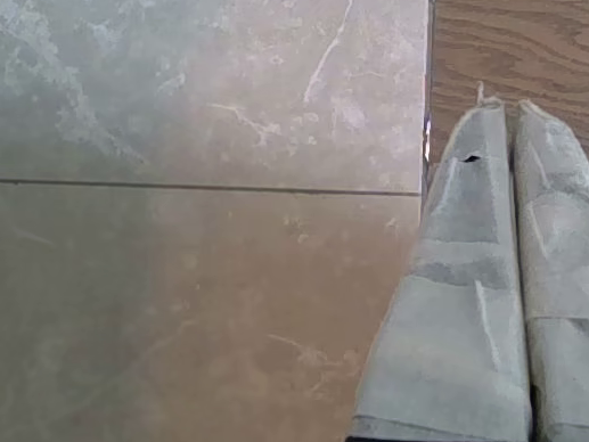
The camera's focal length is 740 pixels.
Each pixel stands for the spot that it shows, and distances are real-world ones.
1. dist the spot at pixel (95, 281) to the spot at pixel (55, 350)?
About 6.3 cm.
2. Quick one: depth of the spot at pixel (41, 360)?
The camera is 65.9 cm from the spot at pixel (41, 360).
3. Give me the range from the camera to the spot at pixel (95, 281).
Maybe 65.2 cm.
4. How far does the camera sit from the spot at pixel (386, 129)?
Maybe 61.2 cm.
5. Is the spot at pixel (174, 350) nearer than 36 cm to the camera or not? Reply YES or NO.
NO
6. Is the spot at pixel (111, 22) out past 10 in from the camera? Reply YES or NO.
YES
